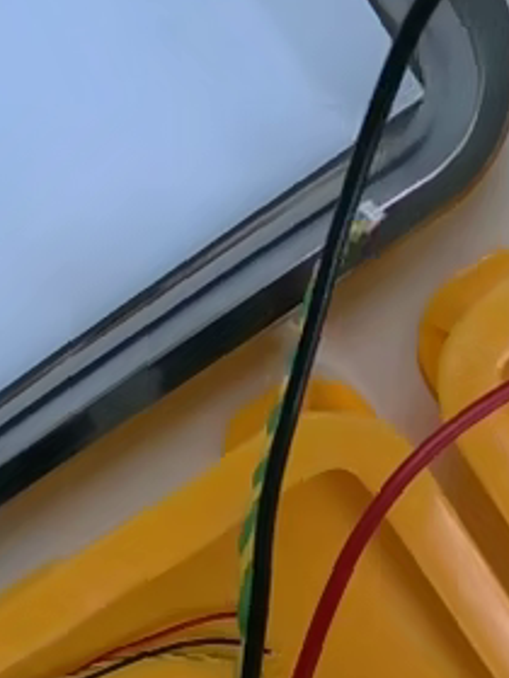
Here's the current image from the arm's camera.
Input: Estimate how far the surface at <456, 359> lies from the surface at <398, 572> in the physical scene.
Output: 4.2 inches
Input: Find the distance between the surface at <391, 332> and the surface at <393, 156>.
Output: 2.1 inches
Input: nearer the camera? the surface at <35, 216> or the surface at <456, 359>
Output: the surface at <456, 359>
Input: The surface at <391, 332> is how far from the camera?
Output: 11.6 inches
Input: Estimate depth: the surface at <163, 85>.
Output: 10.8 inches
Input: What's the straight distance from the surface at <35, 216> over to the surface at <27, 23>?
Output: 2.1 inches
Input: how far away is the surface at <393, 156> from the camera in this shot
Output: 10.7 inches
